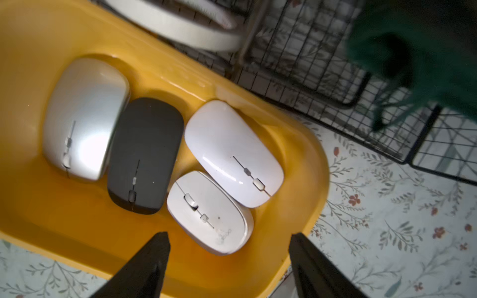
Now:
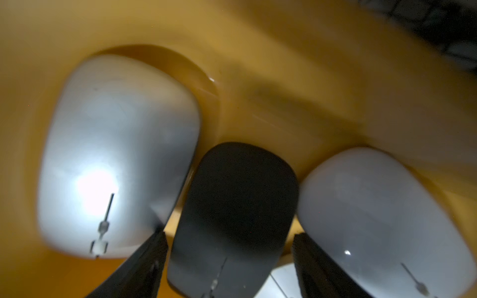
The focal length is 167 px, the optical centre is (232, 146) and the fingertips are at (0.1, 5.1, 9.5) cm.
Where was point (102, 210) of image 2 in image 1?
[69, 132]
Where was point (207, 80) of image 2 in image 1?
[133, 69]
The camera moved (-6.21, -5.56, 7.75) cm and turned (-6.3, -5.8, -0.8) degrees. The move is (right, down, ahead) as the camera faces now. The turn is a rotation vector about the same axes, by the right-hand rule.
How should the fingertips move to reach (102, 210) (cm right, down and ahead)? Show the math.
Same point in image 1: (69, 132)
Lens distortion: small
With the camera's turn undone = (69, 132) rotated by (6.3, 5.8, 0.8) degrees = (97, 113)
Shift in y = 113 - 210 = -97 px
Pixels from centre = 113 - 146 = -33 px
Depth = (focal length * move down - pixels from centre * move ahead) / shift = (167 * (-5.56) - (-33) * 7.75) / (-97) = (-928.52 - (-255.75)) / (-97) = -672.77 / (-97) = 6.9 cm
Right of the camera ≈ -5.4 cm
Down from the camera ≈ 2.5 cm
From the fingertips = (right, down, depth) - fingertips = (-5.4, 2.5, 6.9) - (0.1, 5.1, 9.5) = (-5.5, -2.6, -2.6) cm
Between the fingers? no
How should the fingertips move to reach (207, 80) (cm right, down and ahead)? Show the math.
Same point in image 1: (133, 69)
Lens distortion: small
With the camera's turn undone = (133, 69) rotated by (6.3, 5.8, 0.8) degrees = (151, 49)
Shift in x = 151 - 207 = -56 px
Pixels from centre = 151 - 232 = -81 px
Depth = (focal length * move right - pixels from centre * move ahead) / shift = (167 * (-6.21) - (-81) * 7.75) / (-56) = (-1037.07 - (-627.75)) / (-56) = -409.32 / (-56) = 7.3 cm
Right of the camera ≈ -1.1 cm
Down from the camera ≈ -2.7 cm
From the fingertips = (right, down, depth) - fingertips = (-1.1, -2.7, 7.3) - (0.1, 5.1, 9.5) = (-1.2, -7.8, -2.2) cm
Between the fingers? no
